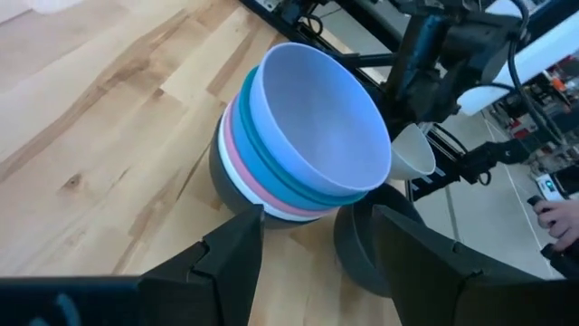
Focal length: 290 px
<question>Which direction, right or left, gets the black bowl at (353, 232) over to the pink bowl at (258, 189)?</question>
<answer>left</answer>
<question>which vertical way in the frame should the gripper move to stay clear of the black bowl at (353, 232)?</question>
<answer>up</answer>
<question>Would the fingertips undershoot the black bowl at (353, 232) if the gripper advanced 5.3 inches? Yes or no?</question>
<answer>yes</answer>
